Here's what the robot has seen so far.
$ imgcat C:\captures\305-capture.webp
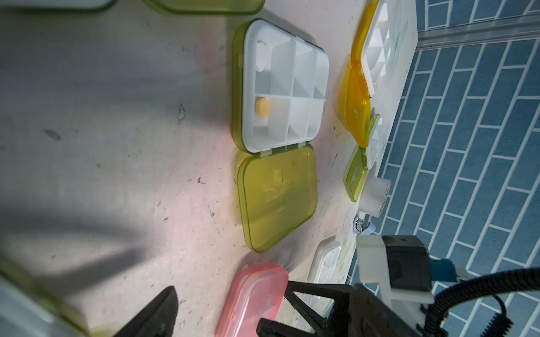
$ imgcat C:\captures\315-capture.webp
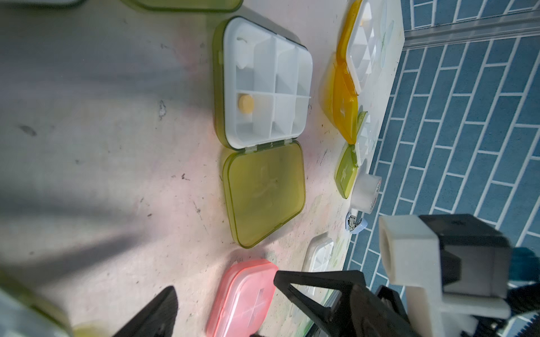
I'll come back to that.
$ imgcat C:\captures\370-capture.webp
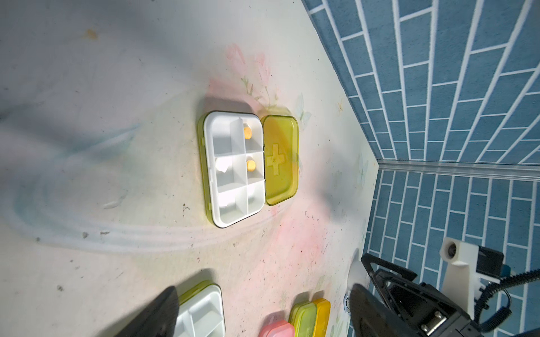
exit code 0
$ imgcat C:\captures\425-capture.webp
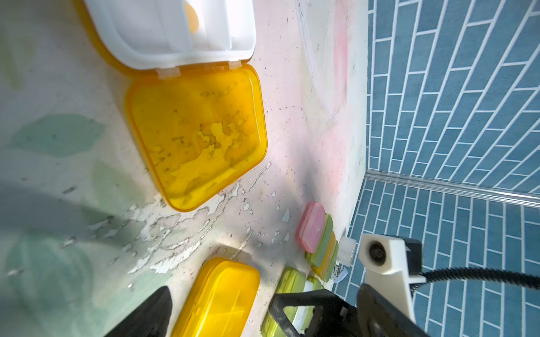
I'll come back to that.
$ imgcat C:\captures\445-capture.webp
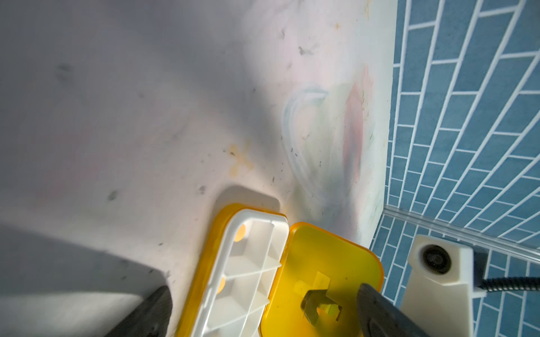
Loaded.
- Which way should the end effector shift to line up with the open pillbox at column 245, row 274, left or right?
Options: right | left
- left
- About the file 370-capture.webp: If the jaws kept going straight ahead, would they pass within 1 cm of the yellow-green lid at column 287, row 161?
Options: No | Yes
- No
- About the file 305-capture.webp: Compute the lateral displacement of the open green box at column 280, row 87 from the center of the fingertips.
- Right by 1.1 cm
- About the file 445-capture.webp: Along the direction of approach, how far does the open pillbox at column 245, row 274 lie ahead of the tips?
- 1.8 cm
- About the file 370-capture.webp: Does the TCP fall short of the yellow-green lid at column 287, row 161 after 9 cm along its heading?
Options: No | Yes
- Yes
